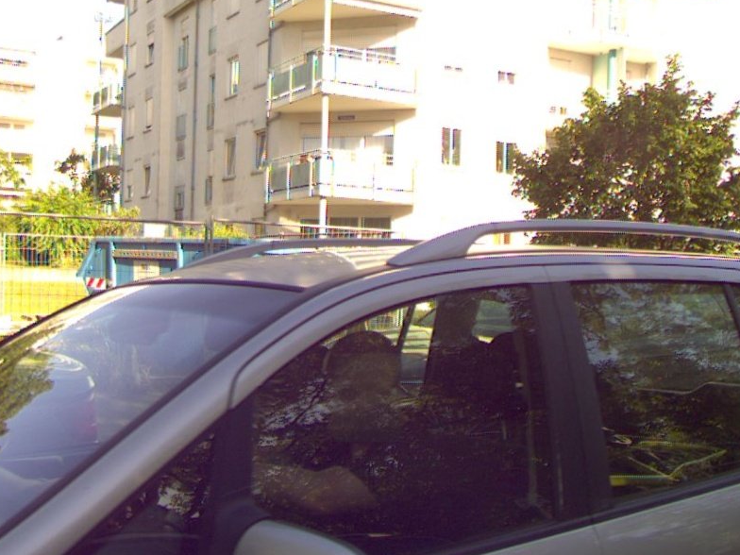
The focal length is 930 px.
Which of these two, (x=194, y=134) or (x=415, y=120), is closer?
(x=415, y=120)

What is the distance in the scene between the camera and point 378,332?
7.68 feet

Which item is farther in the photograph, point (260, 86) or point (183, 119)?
point (183, 119)

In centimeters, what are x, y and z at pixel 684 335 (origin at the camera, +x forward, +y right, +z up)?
(249, 78, -14)

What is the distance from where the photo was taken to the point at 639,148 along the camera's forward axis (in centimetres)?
1775

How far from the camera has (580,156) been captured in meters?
18.5

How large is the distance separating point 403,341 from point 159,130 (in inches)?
1478

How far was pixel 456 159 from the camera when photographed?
29.2m

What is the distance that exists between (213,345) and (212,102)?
31.7m

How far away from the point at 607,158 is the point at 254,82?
1524 cm

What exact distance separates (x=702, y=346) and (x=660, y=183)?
1582 cm

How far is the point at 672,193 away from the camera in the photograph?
17636 millimetres

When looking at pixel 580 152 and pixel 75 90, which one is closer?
pixel 580 152

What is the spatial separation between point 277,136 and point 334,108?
198 cm

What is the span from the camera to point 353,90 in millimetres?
26419

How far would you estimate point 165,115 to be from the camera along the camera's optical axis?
38260 millimetres

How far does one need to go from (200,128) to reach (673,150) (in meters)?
21.4

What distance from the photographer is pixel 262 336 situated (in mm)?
2405

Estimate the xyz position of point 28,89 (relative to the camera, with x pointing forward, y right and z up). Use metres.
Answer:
(74.07, -28.29, 15.02)

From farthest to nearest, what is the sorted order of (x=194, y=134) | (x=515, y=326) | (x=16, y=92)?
(x=16, y=92) > (x=194, y=134) > (x=515, y=326)

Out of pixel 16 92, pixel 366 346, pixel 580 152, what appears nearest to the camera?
pixel 366 346

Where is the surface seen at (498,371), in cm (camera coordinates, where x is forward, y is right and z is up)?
(253, 33, -24)

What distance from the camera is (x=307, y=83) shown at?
85.5ft
